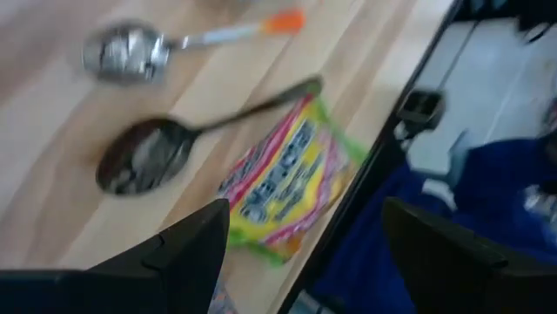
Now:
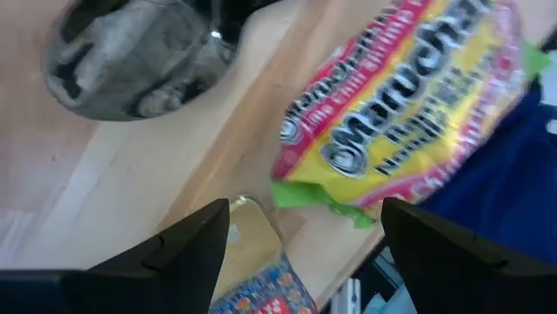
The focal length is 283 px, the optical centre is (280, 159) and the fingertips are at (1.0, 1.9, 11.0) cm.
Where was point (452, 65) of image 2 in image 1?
[303, 160]
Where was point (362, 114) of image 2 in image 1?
[261, 187]
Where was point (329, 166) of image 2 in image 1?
[246, 218]
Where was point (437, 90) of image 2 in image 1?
[295, 173]
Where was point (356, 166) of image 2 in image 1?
[261, 217]
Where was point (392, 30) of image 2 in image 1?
[272, 143]
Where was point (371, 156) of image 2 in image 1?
[269, 210]
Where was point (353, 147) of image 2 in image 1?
[259, 206]
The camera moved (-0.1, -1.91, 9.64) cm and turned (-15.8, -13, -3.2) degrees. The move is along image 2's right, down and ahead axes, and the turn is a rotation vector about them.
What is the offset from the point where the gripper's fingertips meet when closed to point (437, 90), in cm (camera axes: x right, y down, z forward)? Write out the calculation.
In image 1: (295, 173)
Lens distortion: small
Corrected for the turn = (295, 173) rotated by (15.8, 13, 3.2) degrees = (364, 95)
Disparity in x = 364 - 437 = -73 px
Pixels from centre = 364 - 280 = 84 px
Depth = (focal length * move right - pixels from centre * move ahead) / disparity = (283 * (-0.1) - 84 * 9.64) / (-73) = (-28.3 - 809.76) / (-73) = -838.06 / (-73) = 11.5 cm
Right of the camera = (x - centre x) * depth / focal length = (437 - 280) * 11.5 / 283 = 6.4 cm
Down from the camera = (y - centre y) * depth / focal length = (90 - 159) * 11.5 / 283 = -2.8 cm
From the fingertips = (right, down, depth) - fingertips = (6.4, -2.8, 11.5) - (1.0, 1.9, 11.0) = (5.4, -4.7, 0.5) cm
Between the fingers? no
